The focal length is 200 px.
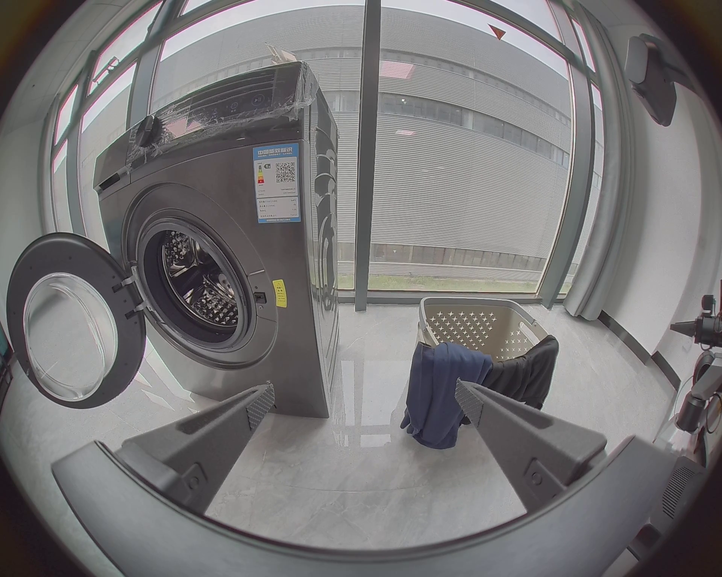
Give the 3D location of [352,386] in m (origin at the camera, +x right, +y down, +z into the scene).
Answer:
(-0.028, 0.369, 0.684)

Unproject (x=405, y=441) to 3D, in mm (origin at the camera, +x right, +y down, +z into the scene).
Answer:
(140, 473, 500)

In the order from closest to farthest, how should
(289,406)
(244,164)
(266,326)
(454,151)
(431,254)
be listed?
1. (244,164)
2. (266,326)
3. (289,406)
4. (454,151)
5. (431,254)

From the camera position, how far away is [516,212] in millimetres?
999

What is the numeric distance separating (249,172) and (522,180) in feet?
4.717

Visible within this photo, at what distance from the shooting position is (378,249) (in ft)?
3.667

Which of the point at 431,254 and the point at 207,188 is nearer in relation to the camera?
the point at 207,188

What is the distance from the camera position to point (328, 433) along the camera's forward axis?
1.705 ft

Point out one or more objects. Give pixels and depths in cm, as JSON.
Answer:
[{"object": "basket", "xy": [482, 323], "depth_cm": 61.8}, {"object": "drum", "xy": [198, 284], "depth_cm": 54.2}]

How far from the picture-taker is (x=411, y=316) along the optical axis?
3.537ft

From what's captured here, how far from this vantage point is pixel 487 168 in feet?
2.894

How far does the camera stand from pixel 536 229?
104.8 cm

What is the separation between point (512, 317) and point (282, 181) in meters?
0.757

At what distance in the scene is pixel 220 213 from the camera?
258 millimetres

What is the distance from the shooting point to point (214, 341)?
414 millimetres

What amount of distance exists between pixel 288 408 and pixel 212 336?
31.0 cm

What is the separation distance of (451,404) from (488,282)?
1.176 metres

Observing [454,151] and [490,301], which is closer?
[490,301]
